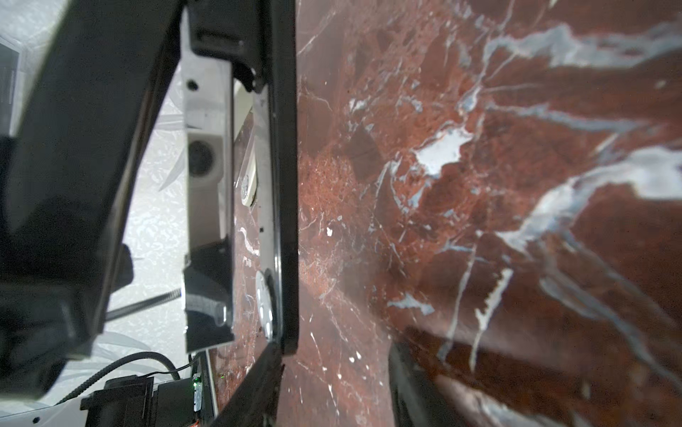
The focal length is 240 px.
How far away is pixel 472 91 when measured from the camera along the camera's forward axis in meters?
0.084

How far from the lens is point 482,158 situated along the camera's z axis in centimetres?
7.9

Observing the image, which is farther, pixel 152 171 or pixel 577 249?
pixel 152 171

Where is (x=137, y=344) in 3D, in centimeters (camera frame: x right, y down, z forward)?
(-50.0, 31.0, 61.7)

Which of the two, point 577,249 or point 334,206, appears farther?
point 334,206

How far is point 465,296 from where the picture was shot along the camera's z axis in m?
0.079

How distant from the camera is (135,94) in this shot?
0.060 m

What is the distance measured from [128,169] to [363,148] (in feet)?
0.323

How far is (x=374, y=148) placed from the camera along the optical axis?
0.121m

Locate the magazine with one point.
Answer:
[206,110]

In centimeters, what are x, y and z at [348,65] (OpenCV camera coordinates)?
(1.0, -8.7, 14.9)

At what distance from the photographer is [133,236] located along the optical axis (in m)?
0.567

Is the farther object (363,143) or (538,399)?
(363,143)

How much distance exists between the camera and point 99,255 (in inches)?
2.47

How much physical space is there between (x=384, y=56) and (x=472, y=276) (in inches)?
4.19

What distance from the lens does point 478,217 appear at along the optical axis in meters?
0.078

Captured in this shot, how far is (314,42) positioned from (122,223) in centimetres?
19.2

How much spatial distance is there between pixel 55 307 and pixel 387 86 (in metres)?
0.136
